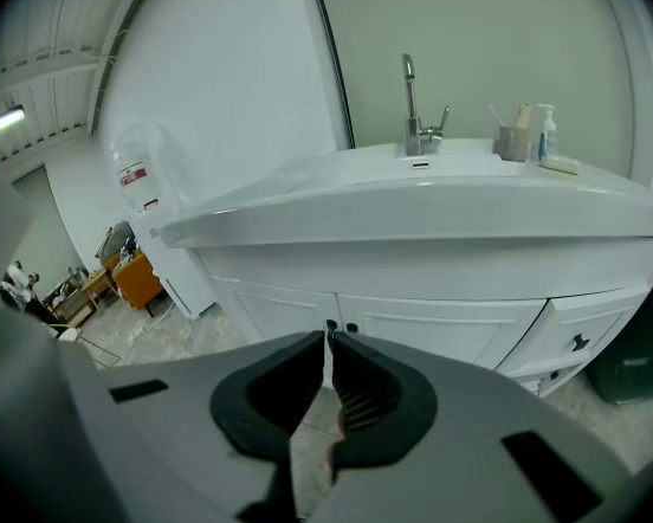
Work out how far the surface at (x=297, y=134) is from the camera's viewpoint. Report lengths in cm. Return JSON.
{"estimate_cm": 56.0}

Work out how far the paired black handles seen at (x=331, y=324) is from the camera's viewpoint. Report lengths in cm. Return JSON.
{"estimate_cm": 29.7}

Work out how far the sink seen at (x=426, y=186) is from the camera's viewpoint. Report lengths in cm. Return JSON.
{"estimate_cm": 11.1}

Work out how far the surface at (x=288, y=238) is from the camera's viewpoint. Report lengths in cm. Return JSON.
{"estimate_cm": 17.8}

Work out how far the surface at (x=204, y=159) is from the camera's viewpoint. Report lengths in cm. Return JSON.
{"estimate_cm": 77.7}

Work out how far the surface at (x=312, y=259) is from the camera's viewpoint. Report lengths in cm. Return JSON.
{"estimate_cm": 22.0}

